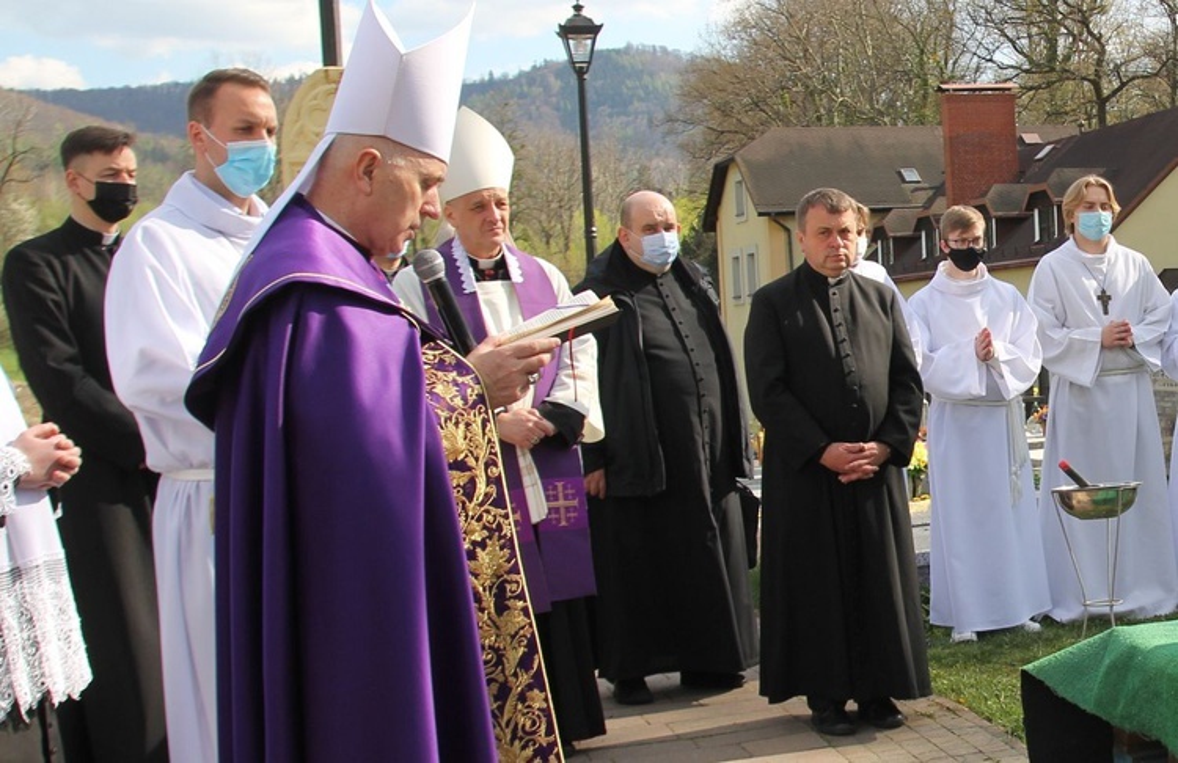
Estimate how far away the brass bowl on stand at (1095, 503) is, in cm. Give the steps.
Edge pixels: (1050, 493), (1139, 488)
True span: about 38.2 cm
Apparent span = sqrt((1139 - 1050)^2 + (493 - 488)^2) = 89 px
Focal length: about 1400 px
Distance = focal length * true span / apparent span = 1400 * 38.2 / 89 = 600.9 cm
